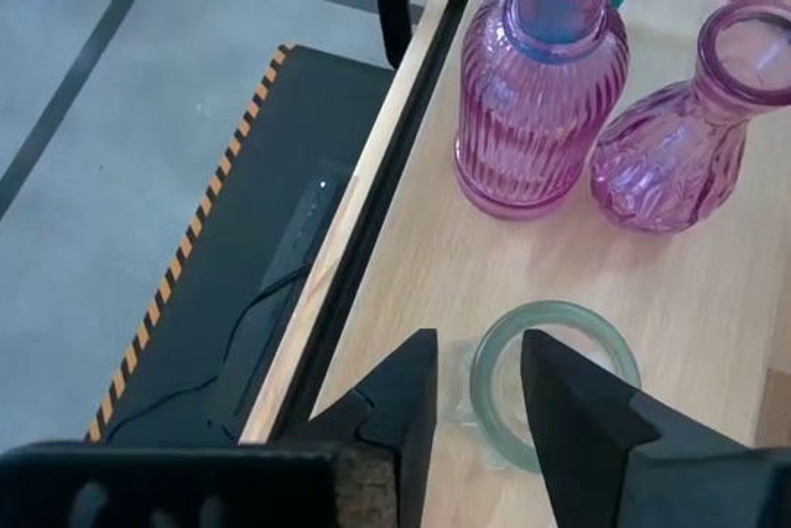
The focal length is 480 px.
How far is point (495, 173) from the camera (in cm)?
20.7
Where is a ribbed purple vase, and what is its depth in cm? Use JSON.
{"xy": [545, 46], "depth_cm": 14.9}
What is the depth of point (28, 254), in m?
1.300
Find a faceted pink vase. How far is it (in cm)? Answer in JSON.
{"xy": [671, 145], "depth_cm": 17.8}
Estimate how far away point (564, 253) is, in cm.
23.8
